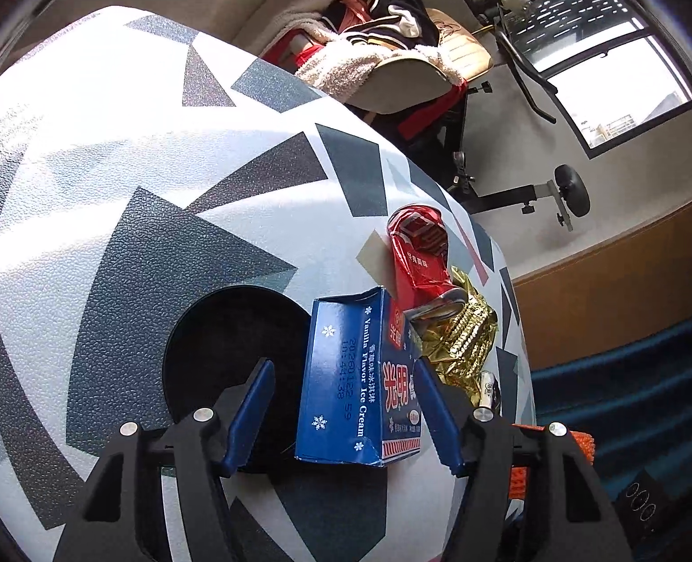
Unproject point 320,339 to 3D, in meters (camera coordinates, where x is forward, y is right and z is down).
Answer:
(0.125, -0.012, 0.027)

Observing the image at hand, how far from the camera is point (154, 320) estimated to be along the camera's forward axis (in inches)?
4.37

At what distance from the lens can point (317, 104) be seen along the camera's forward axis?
0.930 feet

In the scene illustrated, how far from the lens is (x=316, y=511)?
122 mm

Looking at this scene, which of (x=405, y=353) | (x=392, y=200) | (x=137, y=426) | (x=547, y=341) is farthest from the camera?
(x=547, y=341)

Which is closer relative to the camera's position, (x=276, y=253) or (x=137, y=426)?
(x=137, y=426)

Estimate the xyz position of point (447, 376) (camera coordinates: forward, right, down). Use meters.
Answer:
(0.230, 0.094, 0.087)

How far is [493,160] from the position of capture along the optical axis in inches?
42.22

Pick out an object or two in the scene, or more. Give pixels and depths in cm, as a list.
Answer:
- black round lid (229, 345): 13.0 cm
- patterned counter (122, 181): 11.5 cm

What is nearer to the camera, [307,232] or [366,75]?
[307,232]

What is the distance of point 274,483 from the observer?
11.7cm

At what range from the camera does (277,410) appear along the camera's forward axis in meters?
0.13

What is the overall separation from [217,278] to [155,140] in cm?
11.2

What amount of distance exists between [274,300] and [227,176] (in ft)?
0.32

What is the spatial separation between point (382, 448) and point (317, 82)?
25.86 inches

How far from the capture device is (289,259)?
0.18 m

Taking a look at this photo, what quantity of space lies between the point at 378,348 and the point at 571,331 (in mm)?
765

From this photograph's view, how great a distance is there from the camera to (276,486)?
0.12m
